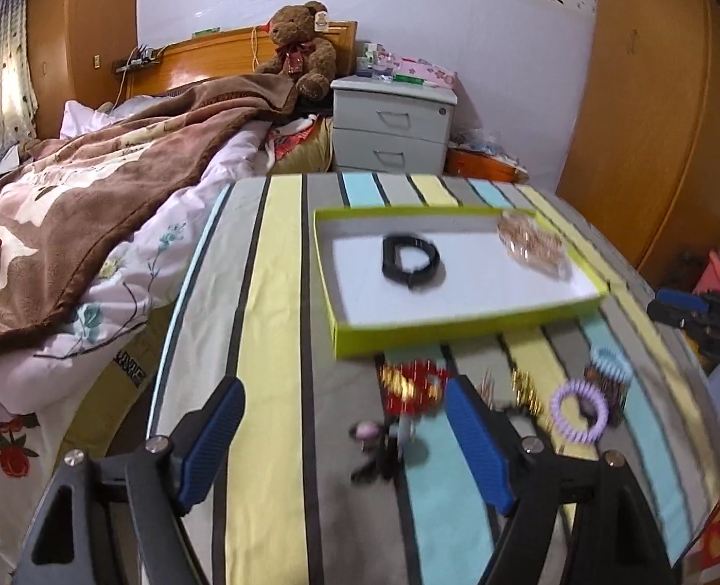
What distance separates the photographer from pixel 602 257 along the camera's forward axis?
363 mm

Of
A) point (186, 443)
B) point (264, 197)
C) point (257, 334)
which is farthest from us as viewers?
point (264, 197)

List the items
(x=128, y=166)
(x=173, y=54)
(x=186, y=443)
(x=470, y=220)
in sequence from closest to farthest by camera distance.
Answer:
(x=186, y=443), (x=470, y=220), (x=128, y=166), (x=173, y=54)

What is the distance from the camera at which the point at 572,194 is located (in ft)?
3.694

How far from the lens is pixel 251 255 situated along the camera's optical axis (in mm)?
293

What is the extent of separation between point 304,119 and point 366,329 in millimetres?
1018

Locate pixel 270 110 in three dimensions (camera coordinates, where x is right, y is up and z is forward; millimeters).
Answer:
(-259, 541, 801)

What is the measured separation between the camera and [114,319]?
0.323 meters

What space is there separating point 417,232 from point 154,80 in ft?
6.460

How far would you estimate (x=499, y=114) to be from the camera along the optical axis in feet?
3.871

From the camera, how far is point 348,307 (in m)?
0.252

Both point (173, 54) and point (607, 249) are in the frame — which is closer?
point (607, 249)

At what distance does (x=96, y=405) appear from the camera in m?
0.319

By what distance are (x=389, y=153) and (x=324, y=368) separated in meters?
0.952

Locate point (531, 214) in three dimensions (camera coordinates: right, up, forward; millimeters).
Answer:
(220, 99, 355)

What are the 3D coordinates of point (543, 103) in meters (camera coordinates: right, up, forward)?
(0.854, 0.861, 1.078)

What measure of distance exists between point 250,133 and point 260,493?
79.5 cm

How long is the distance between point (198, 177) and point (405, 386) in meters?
0.592

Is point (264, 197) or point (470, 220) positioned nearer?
point (470, 220)

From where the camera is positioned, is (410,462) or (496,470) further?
(410,462)

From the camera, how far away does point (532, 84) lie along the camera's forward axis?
103.9 centimetres

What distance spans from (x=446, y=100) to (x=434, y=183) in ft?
1.945

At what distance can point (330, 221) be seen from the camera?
0.311m
